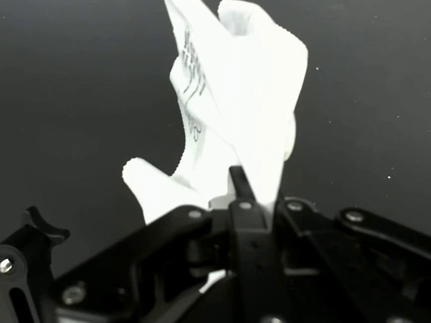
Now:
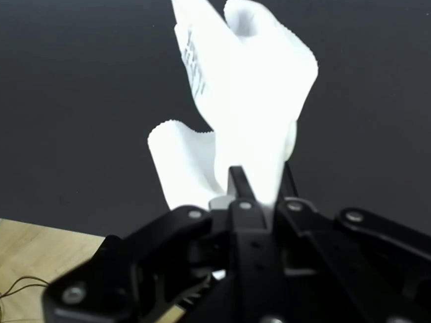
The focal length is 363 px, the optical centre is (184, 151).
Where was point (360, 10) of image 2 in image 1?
hidden
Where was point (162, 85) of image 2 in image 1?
[26, 190]
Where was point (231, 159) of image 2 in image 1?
moved
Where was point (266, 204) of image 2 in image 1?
on the gripper
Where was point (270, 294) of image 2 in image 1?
on the gripper
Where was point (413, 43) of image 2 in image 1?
hidden
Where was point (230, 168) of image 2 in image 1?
moved
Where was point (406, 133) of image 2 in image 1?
hidden
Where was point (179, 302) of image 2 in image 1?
on the gripper
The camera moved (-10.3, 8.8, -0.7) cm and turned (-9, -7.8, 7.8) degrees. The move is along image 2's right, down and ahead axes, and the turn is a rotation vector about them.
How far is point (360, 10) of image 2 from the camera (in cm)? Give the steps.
In image 1: hidden, so can't triangulate
Depth by eye ≈ 41.5 cm
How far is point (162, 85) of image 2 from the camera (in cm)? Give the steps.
In image 1: (26, 190)
Lens distortion: small
With the camera's turn undone = (26, 190) rotated by (9, 7.8, -7.8) degrees = (85, 149)
Shift in x = 85 − 162 = -77 px
Pixels from centre = 85 − 184 = -99 px
Depth = (focal length × move right − pixels from centre × move ahead) / shift = (363 × (-10.3) − (-99) × (-0.7)) / (-77) = (-3738.9 − 69.3) / (-77) = -3808.2 / (-77) = 49.5 cm
